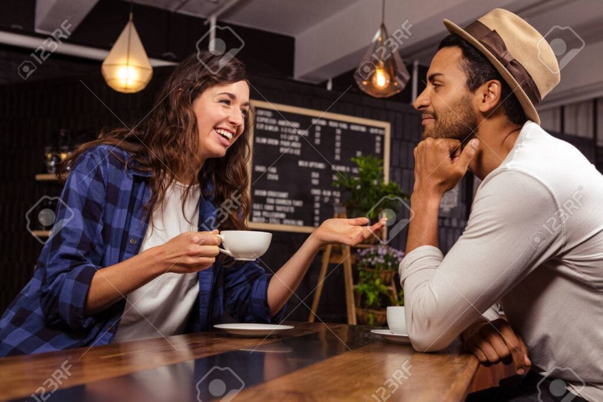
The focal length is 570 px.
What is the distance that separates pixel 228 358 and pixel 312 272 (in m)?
3.91

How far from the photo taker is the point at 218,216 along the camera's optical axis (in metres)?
1.90

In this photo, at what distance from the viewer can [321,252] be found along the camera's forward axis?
16.1 ft

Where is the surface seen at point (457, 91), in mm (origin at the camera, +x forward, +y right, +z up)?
(1571, 428, 300)

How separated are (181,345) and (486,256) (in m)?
0.66

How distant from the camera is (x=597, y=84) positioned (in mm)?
6203

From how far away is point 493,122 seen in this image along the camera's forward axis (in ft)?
5.09

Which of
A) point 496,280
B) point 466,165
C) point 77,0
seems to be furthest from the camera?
point 77,0

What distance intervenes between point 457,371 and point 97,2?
5.43 metres

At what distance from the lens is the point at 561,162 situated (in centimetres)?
121

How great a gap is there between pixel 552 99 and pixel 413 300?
6429 mm

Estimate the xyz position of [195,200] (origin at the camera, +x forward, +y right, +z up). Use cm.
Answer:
(187, -35, 0)

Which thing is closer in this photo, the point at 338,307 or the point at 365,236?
the point at 365,236

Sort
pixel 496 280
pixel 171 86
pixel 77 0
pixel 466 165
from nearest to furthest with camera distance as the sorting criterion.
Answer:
pixel 496 280 < pixel 466 165 < pixel 171 86 < pixel 77 0

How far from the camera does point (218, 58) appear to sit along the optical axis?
185 cm

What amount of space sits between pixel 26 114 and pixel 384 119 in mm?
3412

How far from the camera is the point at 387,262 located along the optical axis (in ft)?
13.9

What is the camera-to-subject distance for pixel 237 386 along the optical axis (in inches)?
31.4

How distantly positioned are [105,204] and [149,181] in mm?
163

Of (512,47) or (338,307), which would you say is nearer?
(512,47)

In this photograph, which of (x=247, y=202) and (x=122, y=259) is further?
(x=247, y=202)

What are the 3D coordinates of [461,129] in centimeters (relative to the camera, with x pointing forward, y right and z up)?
(156, 44, 20)

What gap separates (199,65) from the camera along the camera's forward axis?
1.87 metres
